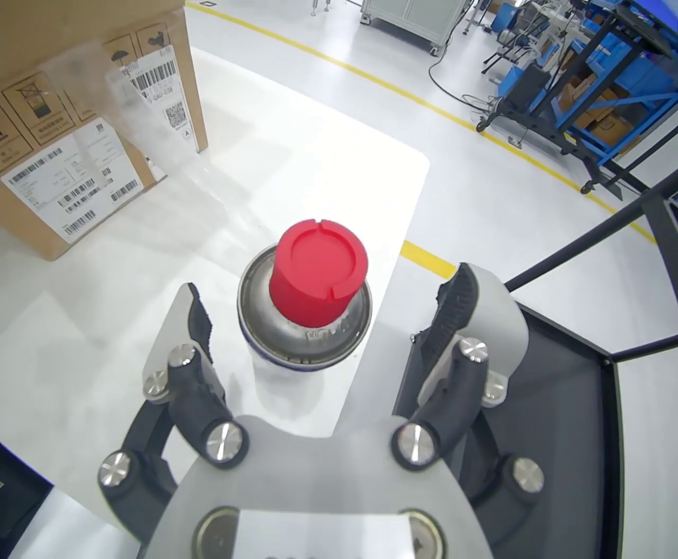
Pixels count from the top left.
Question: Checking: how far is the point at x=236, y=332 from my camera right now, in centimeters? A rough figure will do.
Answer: roughly 25 cm

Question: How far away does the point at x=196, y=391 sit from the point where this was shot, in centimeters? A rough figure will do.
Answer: roughly 7 cm

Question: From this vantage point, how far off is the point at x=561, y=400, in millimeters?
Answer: roughly 523 mm

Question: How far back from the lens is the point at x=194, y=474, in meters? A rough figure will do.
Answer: roughly 0.05 m

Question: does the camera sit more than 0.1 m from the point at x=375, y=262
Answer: yes

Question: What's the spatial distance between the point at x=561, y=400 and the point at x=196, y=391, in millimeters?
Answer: roughly 765 mm

